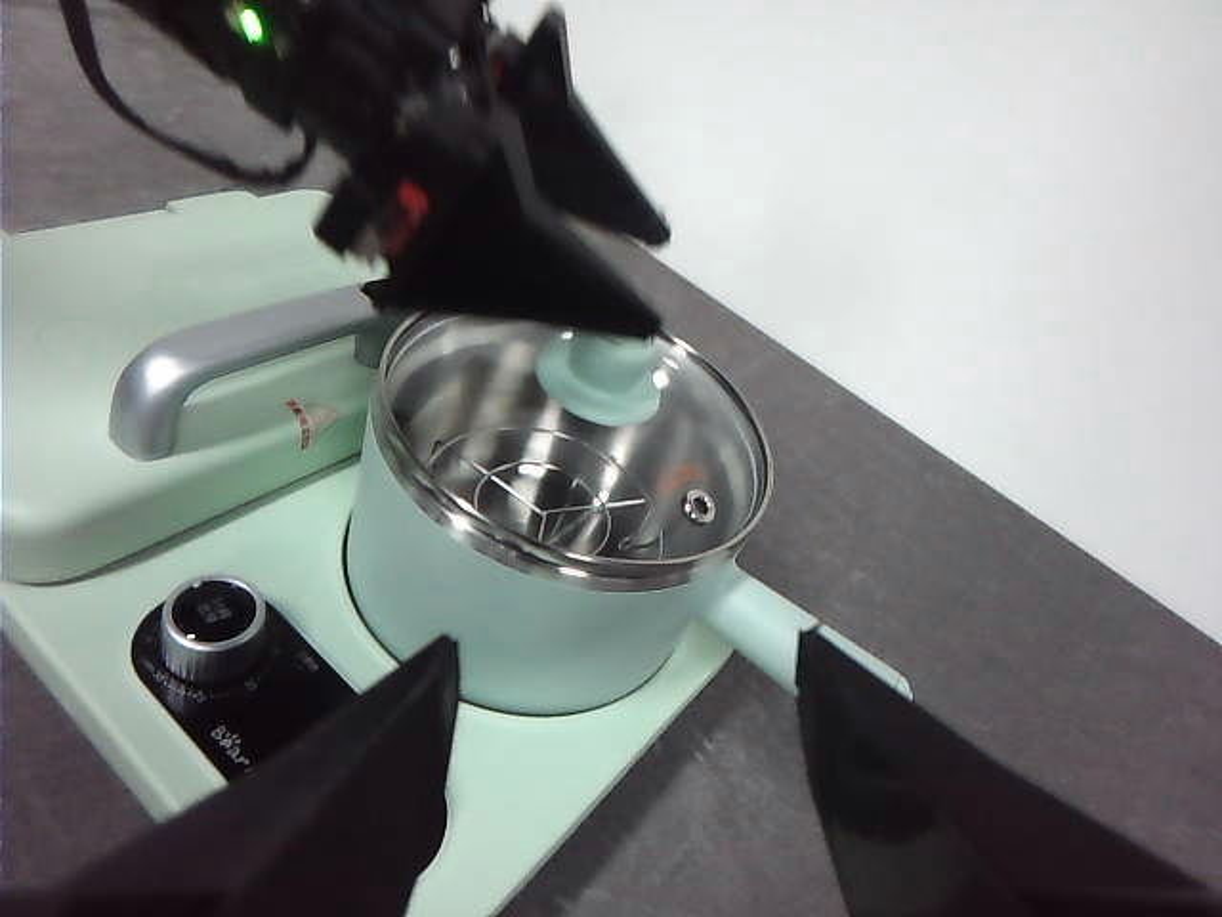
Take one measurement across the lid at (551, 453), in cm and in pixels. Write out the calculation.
Actual span ≈ 15.2 cm
Endpoints: (376, 436), (769, 475)
Span in the image = √((769 - 376)² + (475 - 436)²) = 395 px
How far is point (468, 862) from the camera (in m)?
0.288
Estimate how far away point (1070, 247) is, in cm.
60.5
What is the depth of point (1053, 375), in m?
0.640
